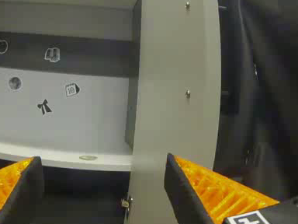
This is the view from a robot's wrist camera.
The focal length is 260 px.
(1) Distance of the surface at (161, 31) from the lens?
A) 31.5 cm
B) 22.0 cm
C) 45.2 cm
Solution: A) 31.5 cm
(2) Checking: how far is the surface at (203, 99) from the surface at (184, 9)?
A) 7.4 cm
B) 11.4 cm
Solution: B) 11.4 cm
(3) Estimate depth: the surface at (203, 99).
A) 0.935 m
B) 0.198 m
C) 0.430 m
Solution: B) 0.198 m
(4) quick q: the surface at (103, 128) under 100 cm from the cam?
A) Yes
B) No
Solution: A) Yes
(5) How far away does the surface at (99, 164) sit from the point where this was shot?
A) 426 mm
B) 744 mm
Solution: A) 426 mm
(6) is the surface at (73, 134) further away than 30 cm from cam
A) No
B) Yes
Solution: B) Yes
